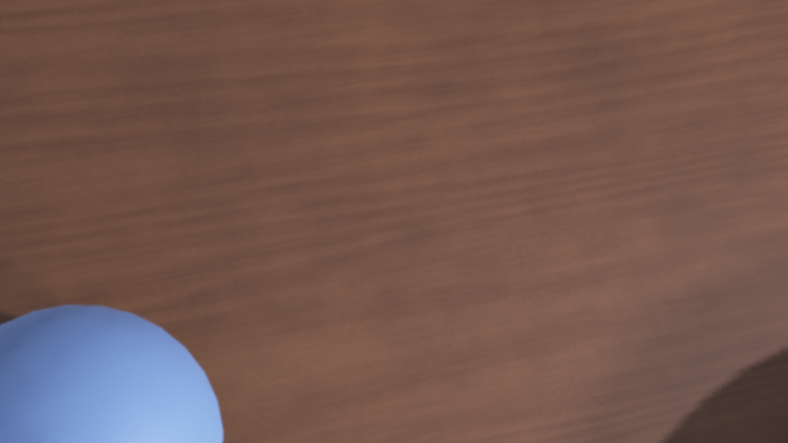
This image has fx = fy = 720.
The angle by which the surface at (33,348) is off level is 41 degrees.
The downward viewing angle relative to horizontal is 71 degrees.
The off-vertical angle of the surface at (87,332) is 40 degrees.
